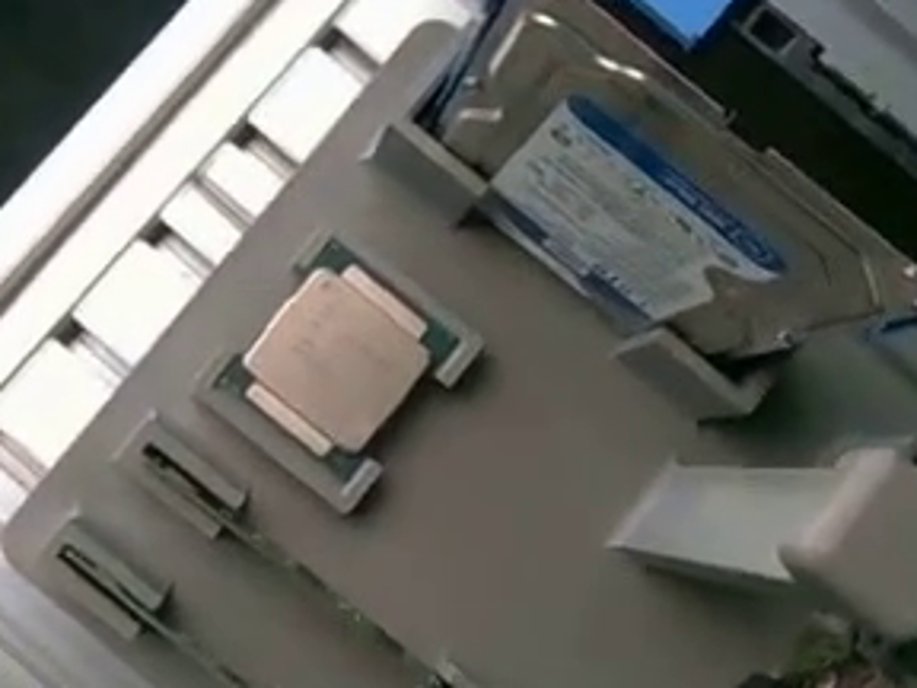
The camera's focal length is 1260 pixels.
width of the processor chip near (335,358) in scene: 1.7 in
